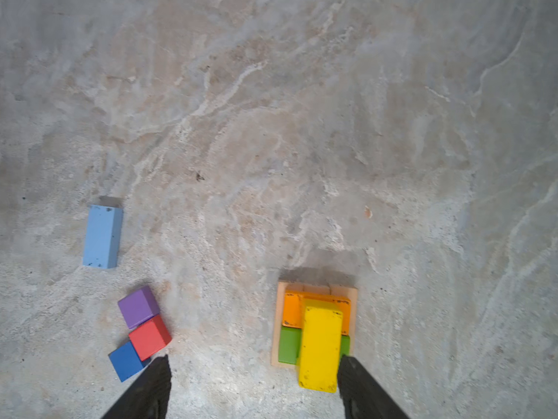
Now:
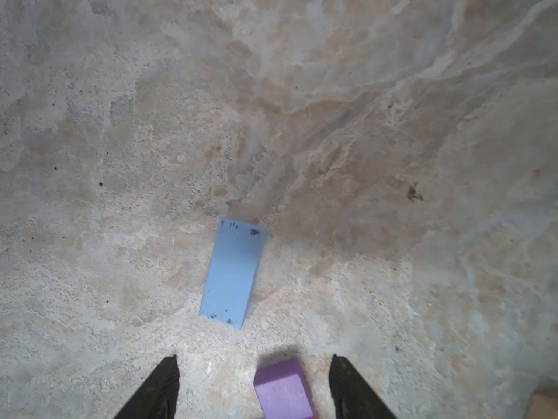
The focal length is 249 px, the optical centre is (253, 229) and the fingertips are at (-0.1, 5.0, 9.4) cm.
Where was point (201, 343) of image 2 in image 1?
[91, 288]
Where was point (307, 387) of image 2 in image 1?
[153, 301]
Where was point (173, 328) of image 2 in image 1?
[73, 282]
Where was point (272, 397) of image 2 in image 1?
[127, 310]
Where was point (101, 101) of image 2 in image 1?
[22, 149]
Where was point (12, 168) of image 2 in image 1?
out of view
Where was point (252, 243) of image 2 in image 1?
[108, 216]
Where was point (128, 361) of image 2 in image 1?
[46, 310]
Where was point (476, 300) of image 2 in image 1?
[240, 231]
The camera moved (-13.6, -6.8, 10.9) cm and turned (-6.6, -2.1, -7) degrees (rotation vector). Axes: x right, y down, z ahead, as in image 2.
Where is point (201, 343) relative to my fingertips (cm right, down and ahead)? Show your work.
Match in image 1: (91, 288)
Lens distortion: small
Without the rotation = (91, 288) rotated by (6.6, 2.1, 7) degrees = (102, 239)
Disparity in y = 239 - 343 = -104 px
Pixels from centre = 239 - 229 = 10 px
Depth = (focal length * move down - pixels from centre * move ahead) / disparity = (249 * (-6.8) - 10 * 10.9) / (-104) = (-1693.2 - 109) / (-104) = -1802.2 / (-104) = 17.3 cm
Right of the camera ~ -3.6 cm
Down from the camera ~ 7.4 cm
Offset = (right, down, depth) - fingertips = (-3.6, 7.4, 17.3) - (-0.1, 5.0, 9.4) = (-3.5, 2.4, 7.9) cm
Between the fingers? no
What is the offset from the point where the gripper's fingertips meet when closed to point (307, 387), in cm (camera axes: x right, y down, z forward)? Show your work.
Match in image 1: (153, 301)
Lens distortion: small
Without the rotation = (153, 301) rotated by (6.6, 2.1, 7) degrees = (160, 259)
Disparity in x = 160 - 307 = -147 px
Pixels from centre = 160 - 253 = -93 px
Depth = (focal length * move right - pixels from centre * move ahead) / disparity = (249 * (-13.6) - (-93) * 10.9) / (-147) = (-3386.4 - (-1013.7)) / (-147) = -2372.7 / (-147) = 16.1 cm
Right of the camera ~ 3.5 cm
Down from the camera ~ 9.4 cm
Offset = (right, down, depth) - fingertips = (3.5, 9.4, 16.1) - (-0.1, 5.0, 9.4) = (3.6, 4.4, 6.7) cm
Between the fingers? no
